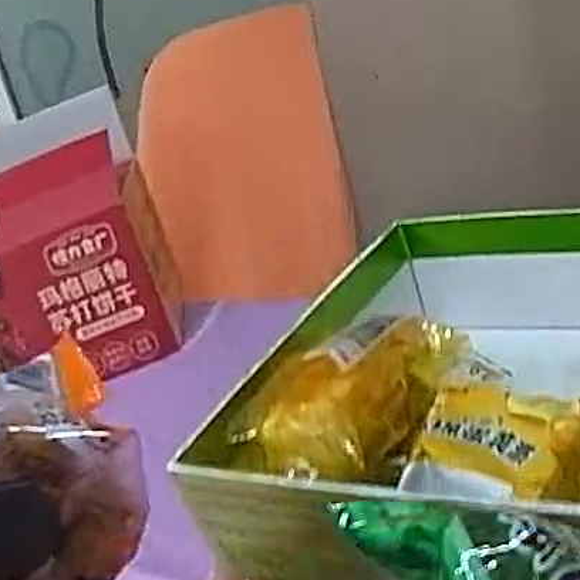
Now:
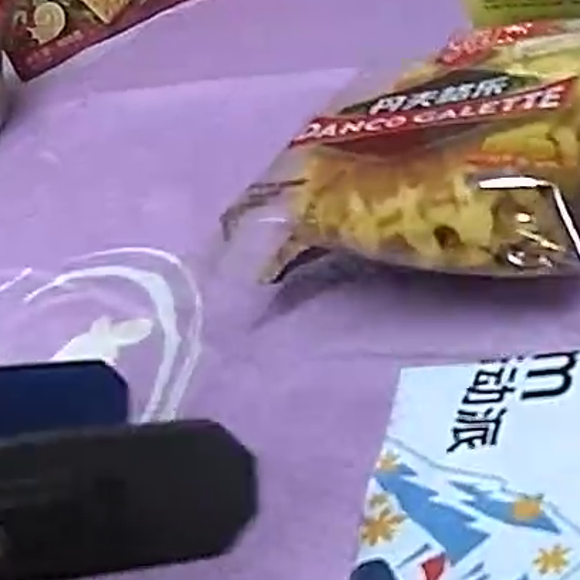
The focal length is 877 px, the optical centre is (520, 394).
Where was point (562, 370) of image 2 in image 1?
out of view
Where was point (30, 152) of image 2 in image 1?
out of view
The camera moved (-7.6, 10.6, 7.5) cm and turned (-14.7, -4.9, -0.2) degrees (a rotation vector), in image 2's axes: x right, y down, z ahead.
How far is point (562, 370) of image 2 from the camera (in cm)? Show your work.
Match in image 1: out of view, so can't triangulate
Estimated depth ≈ 13.9 cm
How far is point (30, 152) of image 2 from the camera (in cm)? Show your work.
Match in image 1: out of view, so can't triangulate
Estimated depth ≈ 36.7 cm
